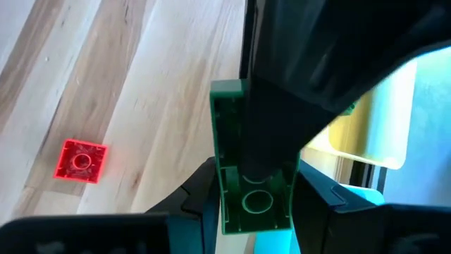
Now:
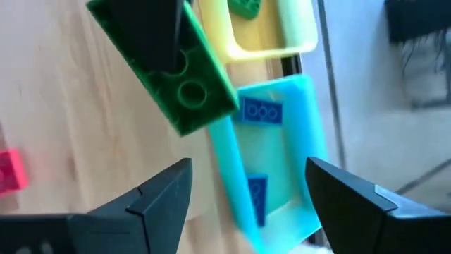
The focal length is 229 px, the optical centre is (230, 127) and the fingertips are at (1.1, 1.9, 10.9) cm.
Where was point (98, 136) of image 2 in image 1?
[169, 163]
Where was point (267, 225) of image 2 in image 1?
out of view
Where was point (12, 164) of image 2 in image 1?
[102, 157]
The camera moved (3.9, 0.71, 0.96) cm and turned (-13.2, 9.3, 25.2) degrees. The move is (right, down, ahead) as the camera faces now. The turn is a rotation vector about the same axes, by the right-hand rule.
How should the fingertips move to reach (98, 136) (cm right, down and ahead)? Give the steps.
In image 1: (169, 163)
Lens distortion: small
Corrected for the turn = (169, 163) rotated by (13.2, -9.3, -25.2) degrees = (141, 143)
Parallax in x = 141 - 98 = 43 px
Pixels from centre = 141 - 230 = -89 px
Depth = (focal length · move right - pixels from centre · move ahead) / parallax = (229 · 3.9 - (-89) · 0.96) / 43 = (893.1 - (-85.44)) / 43 = 978.54 / 43 = 22.8 cm
Right of the camera = (x - centre x) · depth / focal length = (98 - 230) · 22.8 / 229 = -13.1 cm
Down from the camera = (y - centre y) · depth / focal length = (136 - 127) · 22.8 / 229 = 0.9 cm
Offset = (right, down, depth) - fingertips = (-13.1, 0.9, 22.8) - (1.1, 1.9, 10.9) = (-14.2, -1.0, 11.9) cm
Between the fingers? no
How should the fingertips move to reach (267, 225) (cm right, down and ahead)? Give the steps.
In image 1: out of view, so can't triangulate
Estimated depth ≈ 31.1 cm
Right of the camera = (x - centre x) · depth / focal length = (267 - 230) · 31.1 / 229 = 5.0 cm
Down from the camera = (y - centre y) · depth / focal length = (225 - 127) · 31.1 / 229 = 13.3 cm
Offset = (right, down, depth) - fingertips = (5.0, 13.3, 31.1) - (1.1, 1.9, 10.9) = (3.9, 11.4, 20.2) cm
Between the fingers? no
